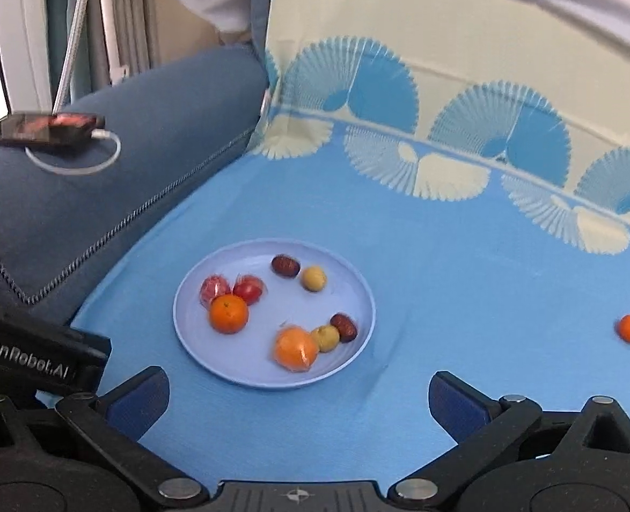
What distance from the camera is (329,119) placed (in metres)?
0.748

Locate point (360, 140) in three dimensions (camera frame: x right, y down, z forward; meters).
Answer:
(0.087, -0.218, 0.734)

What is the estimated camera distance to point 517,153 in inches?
26.28

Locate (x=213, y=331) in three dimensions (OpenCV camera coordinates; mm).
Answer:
(-101, 75, 385)

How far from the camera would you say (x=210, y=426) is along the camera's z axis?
309mm

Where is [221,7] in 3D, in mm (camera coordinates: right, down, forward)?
(-193, -537, 724)

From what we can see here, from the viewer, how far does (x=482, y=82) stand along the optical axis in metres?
0.635

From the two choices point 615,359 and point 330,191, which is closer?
point 615,359

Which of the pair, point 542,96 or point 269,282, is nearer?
point 269,282

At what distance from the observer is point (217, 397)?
13.05 inches

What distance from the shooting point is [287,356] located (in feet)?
1.135

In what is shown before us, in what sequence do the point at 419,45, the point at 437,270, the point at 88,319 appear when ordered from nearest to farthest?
the point at 88,319 < the point at 437,270 < the point at 419,45

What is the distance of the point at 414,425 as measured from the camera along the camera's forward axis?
1.057 ft

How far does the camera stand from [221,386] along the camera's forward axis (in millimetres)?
340

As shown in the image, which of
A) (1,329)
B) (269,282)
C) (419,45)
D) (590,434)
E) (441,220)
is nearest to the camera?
(590,434)

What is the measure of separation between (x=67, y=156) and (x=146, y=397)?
375mm

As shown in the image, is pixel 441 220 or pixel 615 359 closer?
pixel 615 359

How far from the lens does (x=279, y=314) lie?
0.412 meters

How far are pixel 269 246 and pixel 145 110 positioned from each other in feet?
0.849

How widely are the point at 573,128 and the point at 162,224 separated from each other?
2.340 ft

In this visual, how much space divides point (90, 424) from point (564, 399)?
1.411ft

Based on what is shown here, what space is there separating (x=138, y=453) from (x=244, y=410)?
0.917ft

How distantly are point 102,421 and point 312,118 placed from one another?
0.744 meters
